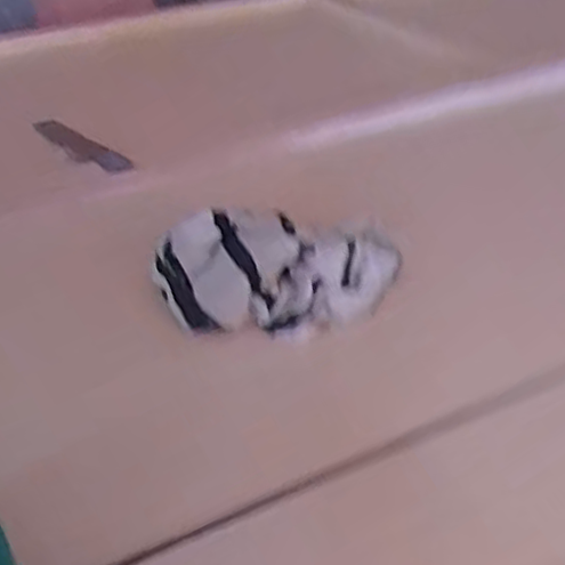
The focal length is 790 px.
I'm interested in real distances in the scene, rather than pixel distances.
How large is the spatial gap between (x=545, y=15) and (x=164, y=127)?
79.8cm

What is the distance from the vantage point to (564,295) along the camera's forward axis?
0.598 meters

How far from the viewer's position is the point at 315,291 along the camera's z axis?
58.2 centimetres

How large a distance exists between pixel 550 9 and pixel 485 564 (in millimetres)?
1476

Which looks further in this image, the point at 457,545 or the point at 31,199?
the point at 31,199

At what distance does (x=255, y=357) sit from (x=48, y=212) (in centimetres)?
31.7

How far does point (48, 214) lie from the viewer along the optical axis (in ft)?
2.552

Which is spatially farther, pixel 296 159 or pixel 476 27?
pixel 476 27

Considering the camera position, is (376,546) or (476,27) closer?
(376,546)

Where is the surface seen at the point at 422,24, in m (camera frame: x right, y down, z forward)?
(0.279, -0.505, 1.584)

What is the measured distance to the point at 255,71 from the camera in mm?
1509

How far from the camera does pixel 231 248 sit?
0.587 m

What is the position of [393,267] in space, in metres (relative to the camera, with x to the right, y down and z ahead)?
(0.089, -0.011, 0.627)

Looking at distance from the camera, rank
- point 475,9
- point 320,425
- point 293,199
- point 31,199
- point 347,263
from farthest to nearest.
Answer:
1. point 475,9
2. point 293,199
3. point 31,199
4. point 347,263
5. point 320,425

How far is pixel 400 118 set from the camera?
3.011ft

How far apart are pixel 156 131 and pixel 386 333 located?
1.050 meters

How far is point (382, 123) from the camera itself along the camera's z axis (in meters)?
0.902

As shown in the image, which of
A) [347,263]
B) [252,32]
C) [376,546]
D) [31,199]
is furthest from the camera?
[252,32]

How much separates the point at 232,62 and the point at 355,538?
3.875ft

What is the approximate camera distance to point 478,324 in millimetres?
561

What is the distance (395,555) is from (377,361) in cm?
17.1

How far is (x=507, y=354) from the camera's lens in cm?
53.6

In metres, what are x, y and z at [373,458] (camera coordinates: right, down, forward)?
(0.054, 0.104, 0.456)
